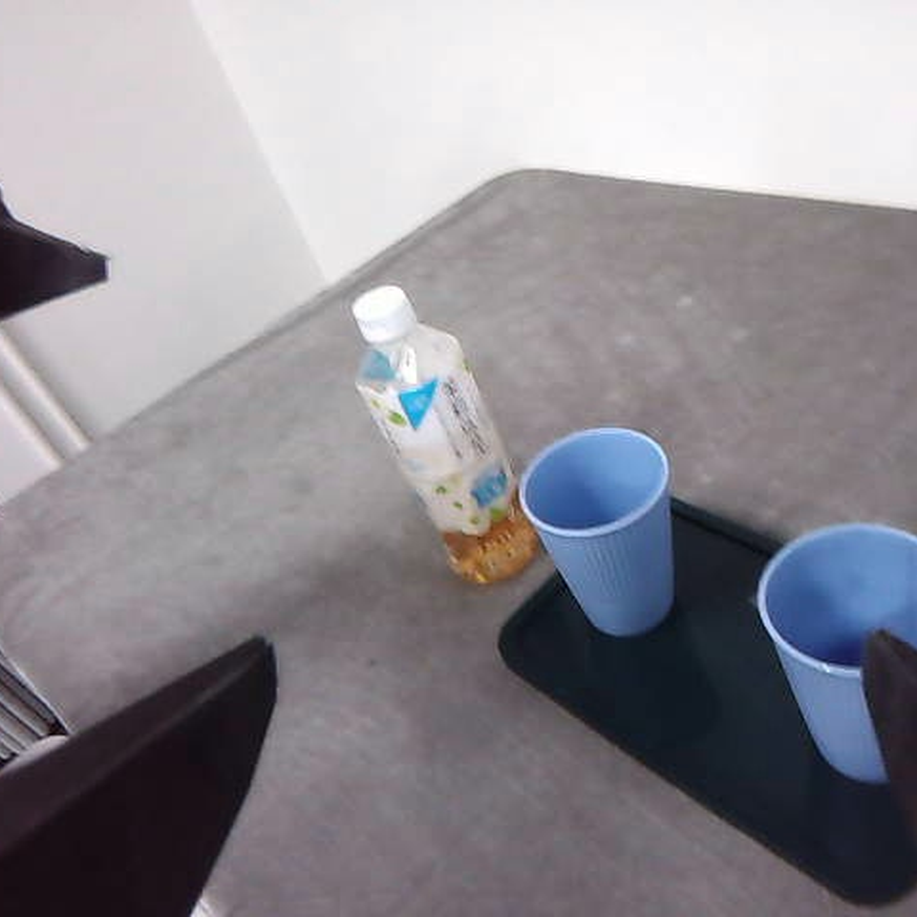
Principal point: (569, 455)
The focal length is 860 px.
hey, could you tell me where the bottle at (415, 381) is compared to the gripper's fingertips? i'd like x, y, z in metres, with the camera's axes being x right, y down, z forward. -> -0.087, -0.072, 0.359
